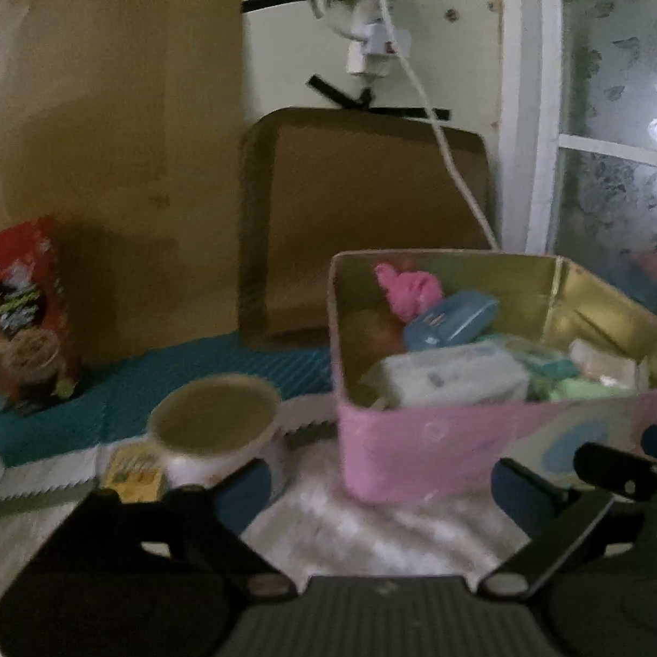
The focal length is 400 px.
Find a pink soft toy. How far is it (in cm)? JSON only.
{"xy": [409, 288], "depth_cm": 40.6}
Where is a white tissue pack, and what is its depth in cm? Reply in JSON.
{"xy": [447, 377], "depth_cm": 25.5}
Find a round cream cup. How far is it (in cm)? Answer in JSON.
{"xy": [215, 423], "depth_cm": 20.8}
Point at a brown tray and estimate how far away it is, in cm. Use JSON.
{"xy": [365, 216], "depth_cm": 46.5}
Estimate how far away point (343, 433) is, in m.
0.206
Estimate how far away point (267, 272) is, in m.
0.454
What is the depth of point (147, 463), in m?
0.228
